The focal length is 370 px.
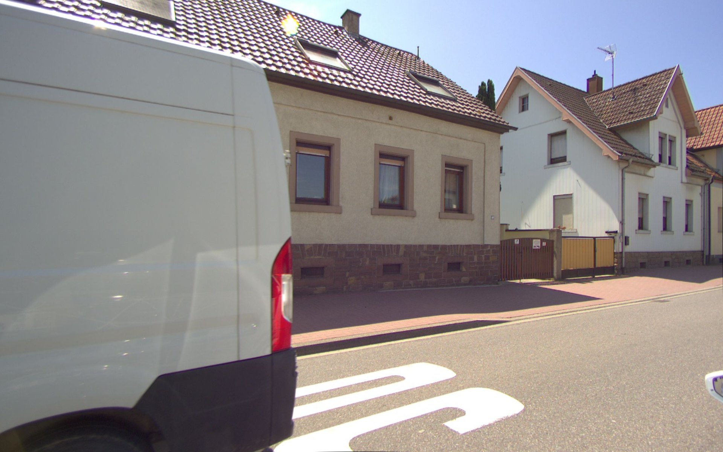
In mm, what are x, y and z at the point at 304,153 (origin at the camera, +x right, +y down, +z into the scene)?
(-342, -414, 2115)

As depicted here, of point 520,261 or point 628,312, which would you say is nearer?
point 628,312

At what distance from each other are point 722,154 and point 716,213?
3.35 m

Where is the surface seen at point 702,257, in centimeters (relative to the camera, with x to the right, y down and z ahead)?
(1794, 147, 1969)

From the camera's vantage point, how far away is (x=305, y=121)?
6.99 ft

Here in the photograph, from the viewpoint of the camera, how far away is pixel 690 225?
19.3 meters

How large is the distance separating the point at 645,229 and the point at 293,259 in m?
19.5

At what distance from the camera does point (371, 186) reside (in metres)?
9.18

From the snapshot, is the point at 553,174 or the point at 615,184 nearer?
the point at 615,184

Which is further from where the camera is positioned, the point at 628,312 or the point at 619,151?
the point at 619,151

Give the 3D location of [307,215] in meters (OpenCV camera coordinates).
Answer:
(-0.32, -0.07, 2.08)

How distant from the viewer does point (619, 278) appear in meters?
12.8

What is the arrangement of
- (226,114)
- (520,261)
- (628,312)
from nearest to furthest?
(226,114) < (628,312) < (520,261)

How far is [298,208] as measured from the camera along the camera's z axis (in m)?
2.07

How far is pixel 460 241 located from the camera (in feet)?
35.2

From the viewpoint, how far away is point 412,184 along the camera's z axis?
986cm

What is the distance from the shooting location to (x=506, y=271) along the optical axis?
11.9 meters

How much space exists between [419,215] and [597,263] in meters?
9.39

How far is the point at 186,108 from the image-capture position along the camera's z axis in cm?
180

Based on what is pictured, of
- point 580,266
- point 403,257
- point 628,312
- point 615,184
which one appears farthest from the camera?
point 615,184

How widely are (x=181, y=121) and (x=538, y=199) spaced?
1906 cm

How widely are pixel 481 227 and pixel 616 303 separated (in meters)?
3.87

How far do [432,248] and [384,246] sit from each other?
62.5 inches
